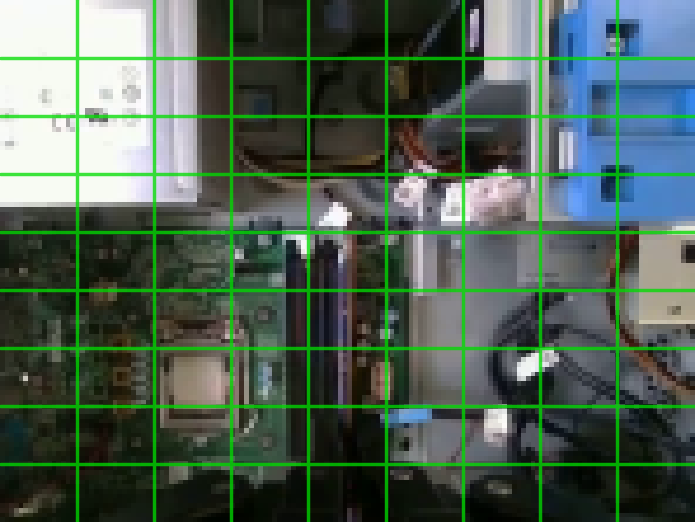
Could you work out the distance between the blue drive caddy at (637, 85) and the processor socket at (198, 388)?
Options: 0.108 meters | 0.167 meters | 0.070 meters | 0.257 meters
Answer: 0.257 meters
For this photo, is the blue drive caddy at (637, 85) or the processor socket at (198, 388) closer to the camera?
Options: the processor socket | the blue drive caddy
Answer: the blue drive caddy
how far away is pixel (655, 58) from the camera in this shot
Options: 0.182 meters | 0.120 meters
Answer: 0.182 meters
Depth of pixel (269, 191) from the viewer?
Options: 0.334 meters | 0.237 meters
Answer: 0.334 meters
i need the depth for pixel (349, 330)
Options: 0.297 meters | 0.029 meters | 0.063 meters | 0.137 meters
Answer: 0.297 meters
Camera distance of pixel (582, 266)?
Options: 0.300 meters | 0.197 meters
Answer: 0.300 meters
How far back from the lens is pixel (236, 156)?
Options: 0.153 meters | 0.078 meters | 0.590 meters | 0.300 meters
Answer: 0.300 meters
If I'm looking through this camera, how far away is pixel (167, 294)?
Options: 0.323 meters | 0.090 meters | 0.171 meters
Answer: 0.323 meters
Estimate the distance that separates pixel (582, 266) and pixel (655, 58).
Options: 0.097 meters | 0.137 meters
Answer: 0.137 meters
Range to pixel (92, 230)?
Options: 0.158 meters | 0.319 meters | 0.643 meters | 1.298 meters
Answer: 0.319 meters
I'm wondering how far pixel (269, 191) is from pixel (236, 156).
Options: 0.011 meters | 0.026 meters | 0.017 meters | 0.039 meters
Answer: 0.039 meters
